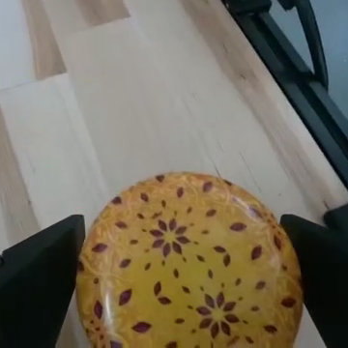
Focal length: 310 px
What's the offset between my fingertips and the black frame rail located at [299, 88], per axis of my own frame?
right by 65 mm, up by 43 mm, forward by 73 mm
Distance from the end of the fingers to the orange holder located at [187, 261], please.
26 mm
